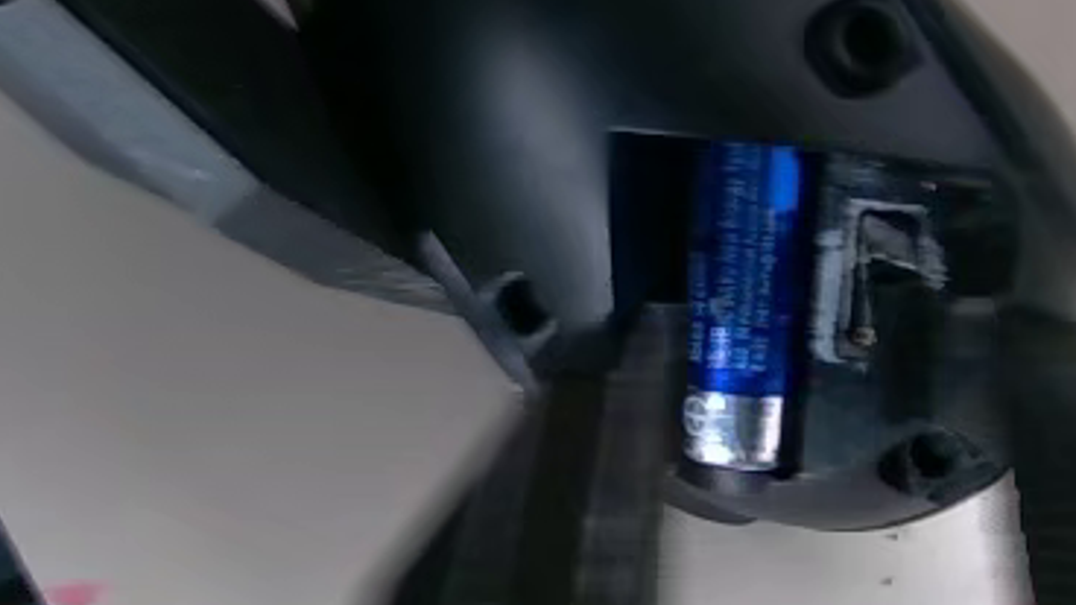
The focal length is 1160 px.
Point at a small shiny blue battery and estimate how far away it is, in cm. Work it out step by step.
Location: (747, 203)
Edges: (690, 304), (798, 309)
Span in pixels = sqrt((798 - 690)^2 + (309 - 304)^2) = 108 px
Real span ≈ 1.0 cm
Distance = focal length * real span / span in pixels = 1160 * 1.0 / 108 = 10.7 cm
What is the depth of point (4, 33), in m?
0.093
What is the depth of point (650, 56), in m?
0.099
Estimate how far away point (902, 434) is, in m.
0.109
